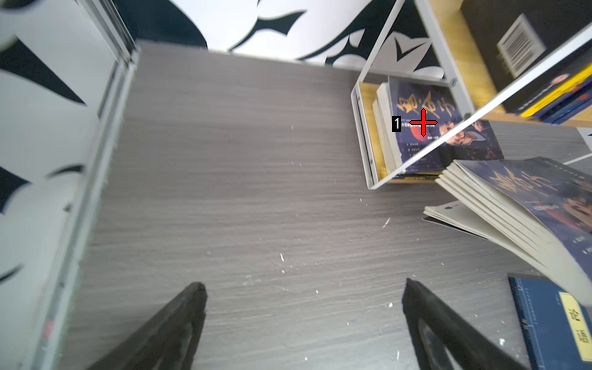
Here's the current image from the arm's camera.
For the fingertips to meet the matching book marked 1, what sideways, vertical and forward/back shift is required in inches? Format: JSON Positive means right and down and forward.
{"right_in": 7.7, "down_in": -0.5, "forward_in": 10.8}

